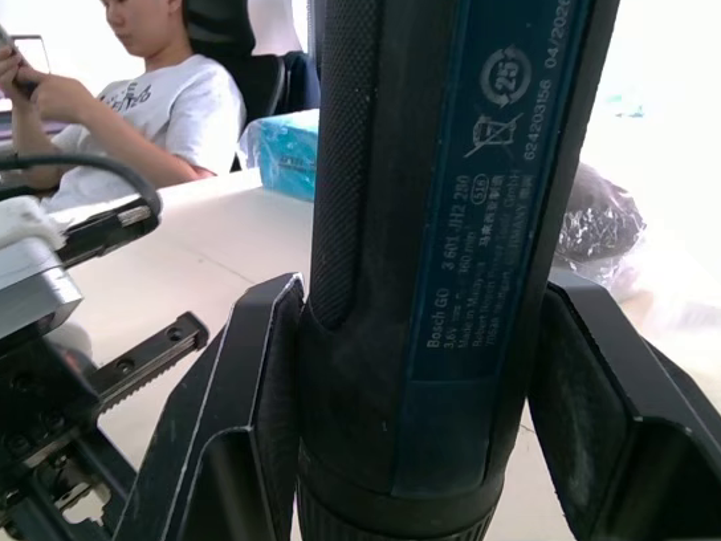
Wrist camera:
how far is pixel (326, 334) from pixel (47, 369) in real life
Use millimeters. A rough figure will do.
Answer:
Around 99 millimeters.
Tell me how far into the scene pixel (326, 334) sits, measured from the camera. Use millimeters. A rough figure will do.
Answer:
That's 74 millimeters.
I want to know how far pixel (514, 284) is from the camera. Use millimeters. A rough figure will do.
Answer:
Estimated at 66 millimeters.
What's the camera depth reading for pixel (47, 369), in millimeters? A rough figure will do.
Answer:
I'd say 132 millimeters.
